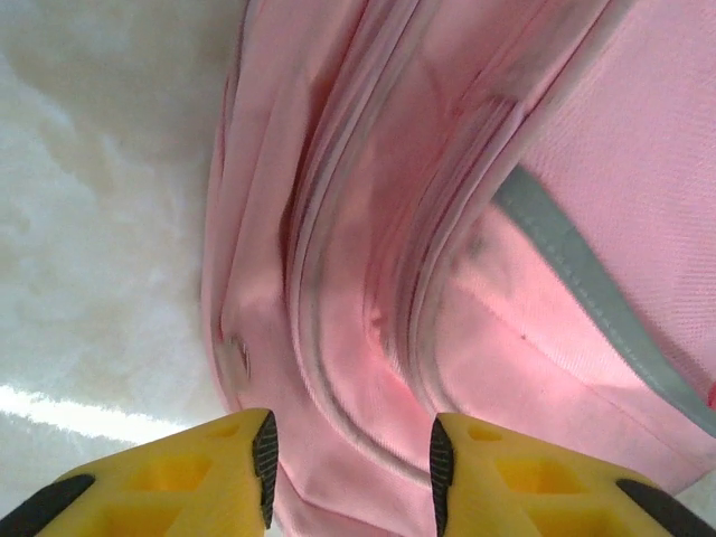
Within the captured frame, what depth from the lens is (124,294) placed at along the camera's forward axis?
16.9 cm

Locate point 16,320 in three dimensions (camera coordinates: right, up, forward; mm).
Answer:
(-119, -17, 155)

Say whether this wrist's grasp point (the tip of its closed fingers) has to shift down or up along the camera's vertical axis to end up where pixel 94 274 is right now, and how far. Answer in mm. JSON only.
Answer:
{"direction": "up", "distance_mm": 33}

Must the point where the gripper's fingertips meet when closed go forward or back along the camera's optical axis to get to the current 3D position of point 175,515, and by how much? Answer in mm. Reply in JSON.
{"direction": "back", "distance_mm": 35}

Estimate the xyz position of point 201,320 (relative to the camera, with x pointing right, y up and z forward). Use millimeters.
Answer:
(-60, -19, 176)

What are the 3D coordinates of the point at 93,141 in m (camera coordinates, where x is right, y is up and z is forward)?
(-0.090, 0.046, 0.153)

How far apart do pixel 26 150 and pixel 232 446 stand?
0.439ft

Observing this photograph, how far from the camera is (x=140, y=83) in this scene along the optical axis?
6.13 inches

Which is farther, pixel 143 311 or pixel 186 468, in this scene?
pixel 143 311

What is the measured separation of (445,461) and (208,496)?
1.72 inches

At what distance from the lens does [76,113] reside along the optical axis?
149mm

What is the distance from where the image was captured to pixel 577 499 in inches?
2.38

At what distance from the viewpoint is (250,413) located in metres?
0.087

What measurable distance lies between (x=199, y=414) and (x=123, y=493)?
0.468ft

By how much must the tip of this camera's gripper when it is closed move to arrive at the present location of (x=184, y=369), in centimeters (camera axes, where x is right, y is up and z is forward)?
(-7.2, -0.7, 9.3)

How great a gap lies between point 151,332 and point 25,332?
4.2 cm

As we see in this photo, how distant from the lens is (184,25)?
6.21 inches

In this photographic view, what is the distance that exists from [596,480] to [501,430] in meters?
0.019

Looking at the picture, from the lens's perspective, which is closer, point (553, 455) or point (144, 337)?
point (553, 455)

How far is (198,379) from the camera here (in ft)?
0.625

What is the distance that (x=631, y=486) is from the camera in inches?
2.49

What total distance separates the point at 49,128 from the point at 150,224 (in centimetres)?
4.4

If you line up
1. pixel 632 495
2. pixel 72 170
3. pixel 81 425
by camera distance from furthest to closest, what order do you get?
pixel 81 425 > pixel 72 170 > pixel 632 495

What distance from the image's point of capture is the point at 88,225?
159 mm

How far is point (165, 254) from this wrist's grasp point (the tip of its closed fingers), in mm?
116

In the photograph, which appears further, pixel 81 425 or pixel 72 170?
pixel 81 425

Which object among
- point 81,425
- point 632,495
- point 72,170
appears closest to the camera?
point 632,495
